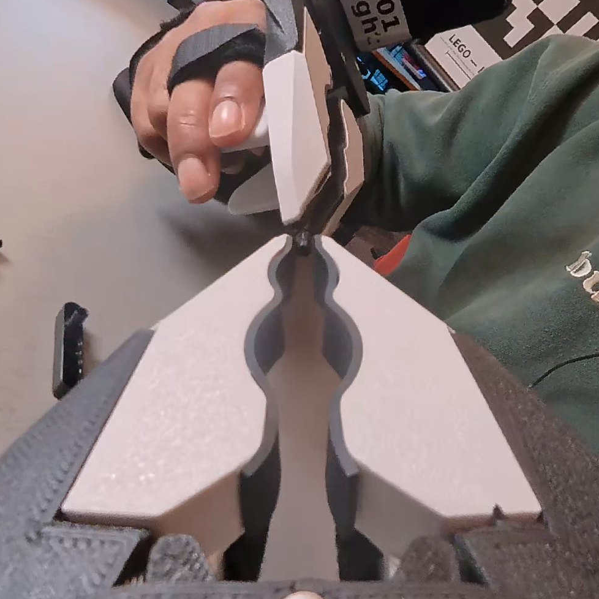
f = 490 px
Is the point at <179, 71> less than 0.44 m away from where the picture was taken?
yes
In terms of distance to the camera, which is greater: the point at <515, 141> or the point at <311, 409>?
point at <515, 141>
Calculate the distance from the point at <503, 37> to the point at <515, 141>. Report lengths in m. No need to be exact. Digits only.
0.47
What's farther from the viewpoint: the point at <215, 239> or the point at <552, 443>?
point at <215, 239>
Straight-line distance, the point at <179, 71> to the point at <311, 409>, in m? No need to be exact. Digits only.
0.17
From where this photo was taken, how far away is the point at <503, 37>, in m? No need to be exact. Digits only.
0.71
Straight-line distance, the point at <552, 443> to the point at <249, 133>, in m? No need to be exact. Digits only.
0.14
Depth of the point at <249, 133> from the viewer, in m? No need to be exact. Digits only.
0.17
